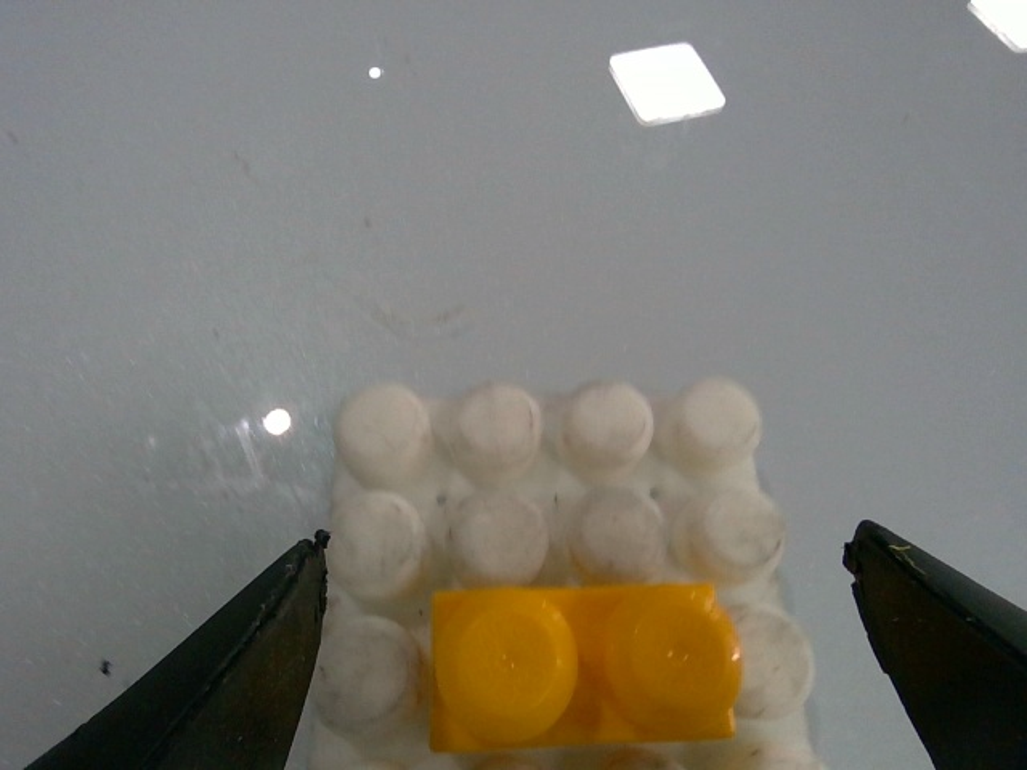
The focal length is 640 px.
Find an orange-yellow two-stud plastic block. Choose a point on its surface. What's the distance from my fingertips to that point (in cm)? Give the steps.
Where the fingertips would meet: at (570, 529), depth ≈ 10.2 cm
Orange-yellow two-stud plastic block: at (618, 664), depth ≈ 12.2 cm
Ahead = object depth − fingertip depth = 12.2 − 10.2 = 2.0 cm
Right of the fingertips ≈ 1.1 cm
Down from the fingertips ≈ 3.0 cm
Straight-line distance = √(ahead² + right² + down²) = √(2.0² + 1.1² + 3.0²) = 3.8 cm
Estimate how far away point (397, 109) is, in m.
0.277
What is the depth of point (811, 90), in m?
0.296
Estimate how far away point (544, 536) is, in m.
0.169
